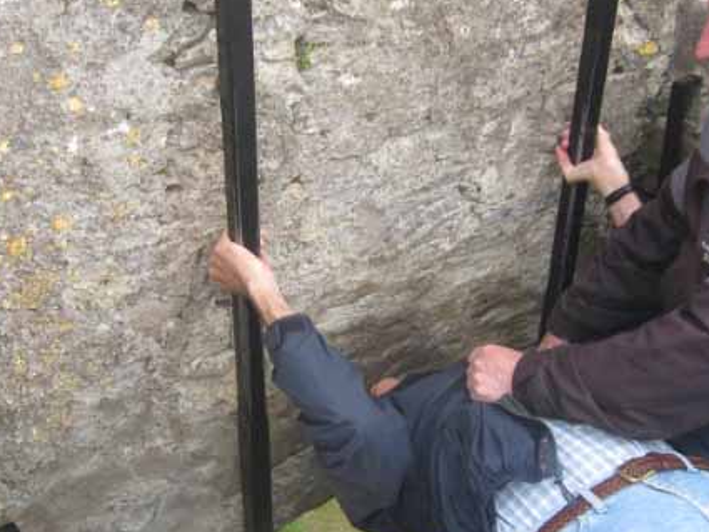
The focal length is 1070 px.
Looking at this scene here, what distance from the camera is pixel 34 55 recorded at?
74.8 inches

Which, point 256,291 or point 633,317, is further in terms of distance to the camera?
point 633,317

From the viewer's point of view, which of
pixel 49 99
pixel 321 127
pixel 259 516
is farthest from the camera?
pixel 259 516

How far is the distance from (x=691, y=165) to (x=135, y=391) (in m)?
1.37

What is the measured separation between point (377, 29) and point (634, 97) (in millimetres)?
905

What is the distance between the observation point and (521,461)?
2.16 metres

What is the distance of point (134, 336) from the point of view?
2.39 meters

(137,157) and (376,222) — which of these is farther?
(376,222)

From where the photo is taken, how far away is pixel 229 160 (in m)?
2.17

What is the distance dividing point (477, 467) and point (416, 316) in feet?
2.49

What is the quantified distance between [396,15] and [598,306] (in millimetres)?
921

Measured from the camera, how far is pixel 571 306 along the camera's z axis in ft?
9.07

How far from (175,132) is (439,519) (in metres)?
1.00

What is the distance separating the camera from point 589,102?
263 centimetres

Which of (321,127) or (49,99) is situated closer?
(49,99)

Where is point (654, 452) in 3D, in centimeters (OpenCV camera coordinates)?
(62, 38, 216)

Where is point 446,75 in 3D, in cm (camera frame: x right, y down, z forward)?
(21, -42, 244)

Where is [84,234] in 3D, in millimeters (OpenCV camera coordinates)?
(-532, -60, 2158)

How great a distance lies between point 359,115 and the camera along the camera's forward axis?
2366mm

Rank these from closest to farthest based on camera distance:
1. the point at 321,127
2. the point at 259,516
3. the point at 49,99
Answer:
the point at 49,99 → the point at 321,127 → the point at 259,516

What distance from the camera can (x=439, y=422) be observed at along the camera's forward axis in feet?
7.82

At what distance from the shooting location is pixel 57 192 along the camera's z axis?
6.81 ft

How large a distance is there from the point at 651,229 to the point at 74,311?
52.8 inches
